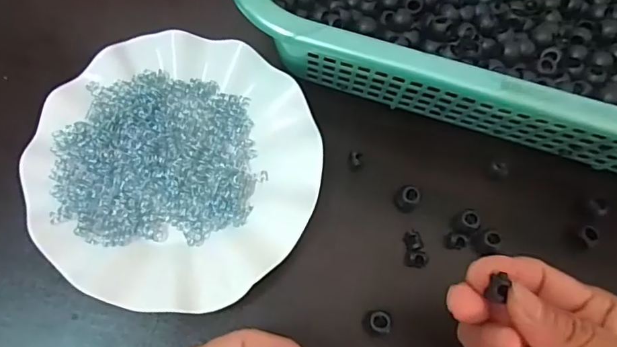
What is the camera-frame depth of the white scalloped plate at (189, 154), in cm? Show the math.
Edges: (19, 167), (323, 167)
Actual size across the line of sight ≈ 20.2 cm
Size in the image = 323 - 19 = 304 px
Focal length ≈ 490 px
Distance from the camera = focal length · actual size / size in the image = 490 · 20.2 / 304 = 32.6 cm
